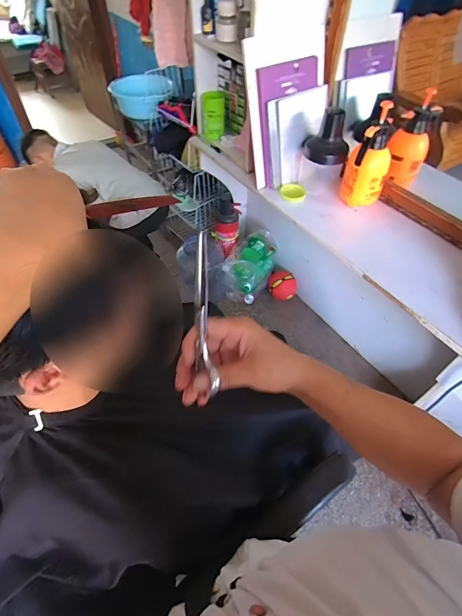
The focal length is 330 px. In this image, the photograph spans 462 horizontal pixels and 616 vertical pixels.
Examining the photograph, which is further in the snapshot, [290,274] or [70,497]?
[290,274]

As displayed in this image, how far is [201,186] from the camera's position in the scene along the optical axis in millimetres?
1726

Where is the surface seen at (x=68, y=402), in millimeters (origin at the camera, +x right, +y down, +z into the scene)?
(-206, 119, 421)

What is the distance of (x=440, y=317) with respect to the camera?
849 millimetres

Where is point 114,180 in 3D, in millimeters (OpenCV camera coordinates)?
(-477, -521, 1356)

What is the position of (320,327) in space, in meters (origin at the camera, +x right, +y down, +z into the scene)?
(0.456, 0.100, 1.701)

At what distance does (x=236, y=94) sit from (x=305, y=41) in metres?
0.33

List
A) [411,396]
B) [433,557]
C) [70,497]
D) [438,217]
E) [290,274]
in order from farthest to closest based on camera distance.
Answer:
[290,274] → [411,396] → [438,217] → [70,497] → [433,557]

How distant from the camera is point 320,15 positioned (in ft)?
3.41

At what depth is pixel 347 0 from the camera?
100.3 centimetres

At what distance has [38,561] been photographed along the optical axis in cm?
45.2

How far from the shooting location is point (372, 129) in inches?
37.28

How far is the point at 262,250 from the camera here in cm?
171.1

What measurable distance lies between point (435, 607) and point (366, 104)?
1.40 meters

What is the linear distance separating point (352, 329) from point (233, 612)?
146.2 cm

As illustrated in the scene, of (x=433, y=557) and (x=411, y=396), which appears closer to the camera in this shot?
(x=433, y=557)

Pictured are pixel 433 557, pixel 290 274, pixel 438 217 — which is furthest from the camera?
pixel 290 274

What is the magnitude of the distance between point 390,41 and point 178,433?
4.966ft

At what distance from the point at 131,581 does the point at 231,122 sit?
1.52 meters

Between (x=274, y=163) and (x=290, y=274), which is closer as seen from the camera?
(x=274, y=163)

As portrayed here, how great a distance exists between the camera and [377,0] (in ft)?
3.93

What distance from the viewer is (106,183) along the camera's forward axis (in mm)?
1349

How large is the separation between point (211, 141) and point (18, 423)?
131.8 centimetres
